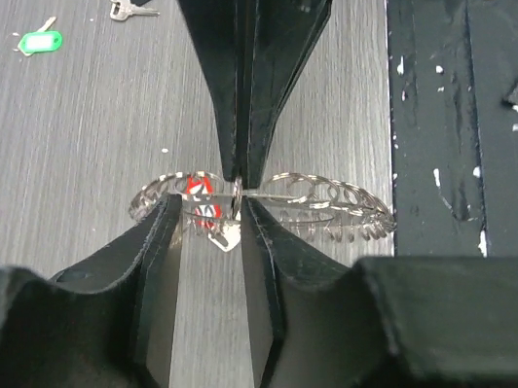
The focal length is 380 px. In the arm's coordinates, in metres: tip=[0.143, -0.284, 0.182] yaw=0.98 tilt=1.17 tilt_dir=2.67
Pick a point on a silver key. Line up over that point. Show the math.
Silver key: pixel (124, 9)
Spot straight below the gripper: (225, 211)
Offset right in the picture ~ -0.138 m
Offset up in the picture ~ 0.227 m
Picture right, in the arm's axes = (cos(yaw), sin(yaw)) = (cos(0.98), sin(0.98)) = (0.557, 0.830)
Picture up, in the arm's axes = (-sin(yaw), cos(yaw)) = (-0.830, 0.557)
Move = offset right * picture right + offset up * picture up = -0.138 * (0.557, 0.830) + 0.227 * (-0.830, 0.557) = (-0.265, 0.012) m
Target = tip + move = (0.143, -0.284) + (-0.265, 0.012) = (-0.122, -0.272) m
Length of the move = sqrt((-0.265)**2 + 0.012**2) = 0.265 m
Lined up already (within 0.02 m)? 0.265 >= 0.02, so no
